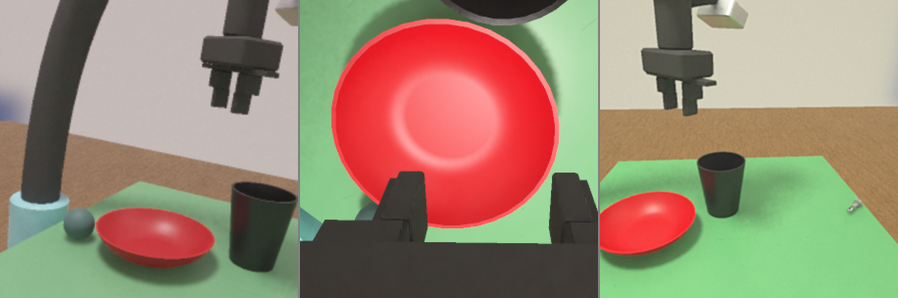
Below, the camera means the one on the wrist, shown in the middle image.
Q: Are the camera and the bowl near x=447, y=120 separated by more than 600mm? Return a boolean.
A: false
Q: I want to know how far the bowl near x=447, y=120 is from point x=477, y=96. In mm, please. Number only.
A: 29
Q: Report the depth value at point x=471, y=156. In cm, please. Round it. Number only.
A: 35
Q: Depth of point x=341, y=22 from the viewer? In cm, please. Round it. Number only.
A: 32
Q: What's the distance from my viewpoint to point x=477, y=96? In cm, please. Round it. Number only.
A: 33
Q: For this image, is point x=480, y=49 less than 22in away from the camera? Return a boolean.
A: true
